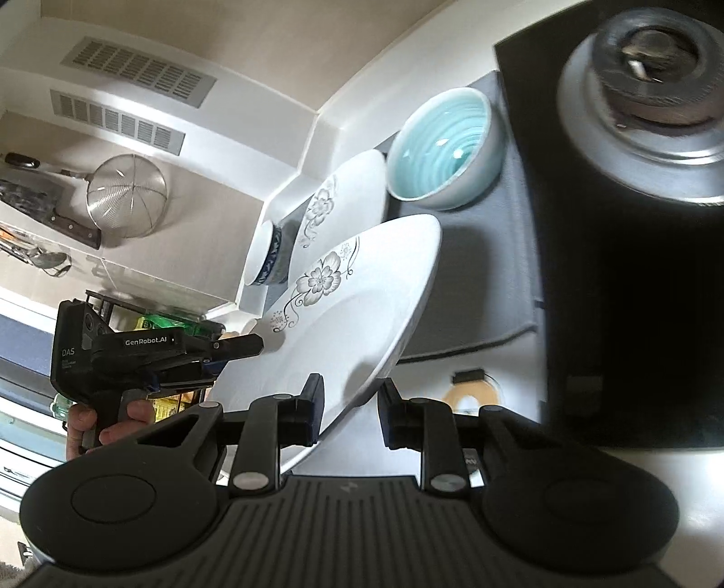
Q1. What's the depth to the strainer at (126, 195) in millimeters?
A1. About 464 mm

